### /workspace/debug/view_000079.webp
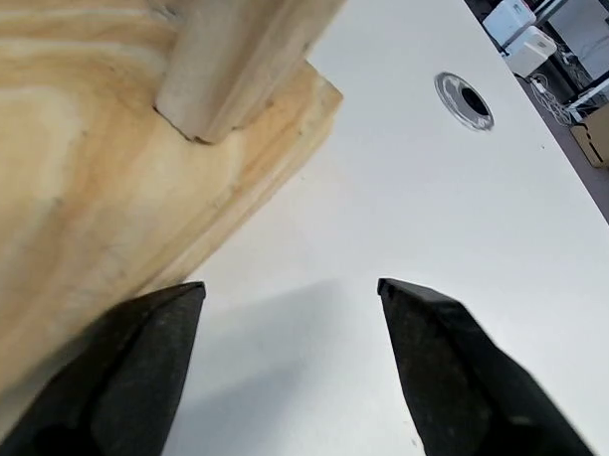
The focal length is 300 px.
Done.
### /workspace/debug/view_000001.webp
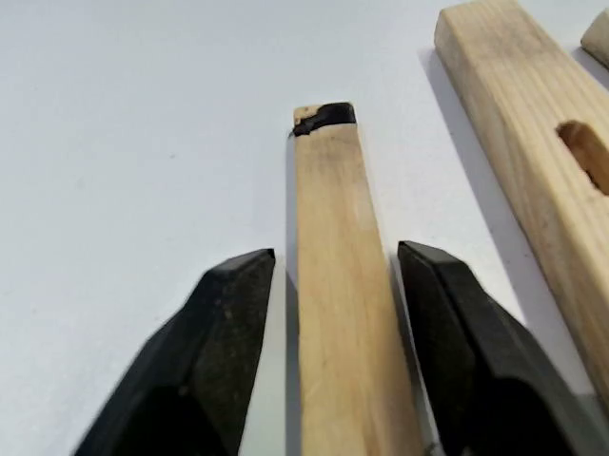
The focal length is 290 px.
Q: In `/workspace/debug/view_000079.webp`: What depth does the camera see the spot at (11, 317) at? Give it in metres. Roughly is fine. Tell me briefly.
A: The camera is 0.07 meters from the spot at (11, 317).
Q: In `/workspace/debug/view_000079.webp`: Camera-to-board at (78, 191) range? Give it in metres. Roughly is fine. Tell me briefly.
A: It's about 0.08 meters away.
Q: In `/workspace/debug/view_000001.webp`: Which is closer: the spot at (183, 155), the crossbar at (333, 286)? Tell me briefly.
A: The crossbar at (333, 286) is in front.
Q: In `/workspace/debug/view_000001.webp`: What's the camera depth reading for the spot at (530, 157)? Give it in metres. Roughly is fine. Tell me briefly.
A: Close to 0.10 meters.
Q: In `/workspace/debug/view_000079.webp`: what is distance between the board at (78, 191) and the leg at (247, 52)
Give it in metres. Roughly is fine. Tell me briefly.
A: Around 0.06 meters, point to point.
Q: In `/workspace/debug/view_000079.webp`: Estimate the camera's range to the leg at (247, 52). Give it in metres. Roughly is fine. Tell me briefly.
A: About 0.08 meters from the camera.
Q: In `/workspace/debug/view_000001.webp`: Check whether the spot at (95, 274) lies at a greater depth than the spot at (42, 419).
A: Yes.
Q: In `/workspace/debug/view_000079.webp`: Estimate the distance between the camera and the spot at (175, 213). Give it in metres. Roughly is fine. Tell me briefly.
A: Around 0.09 meters.
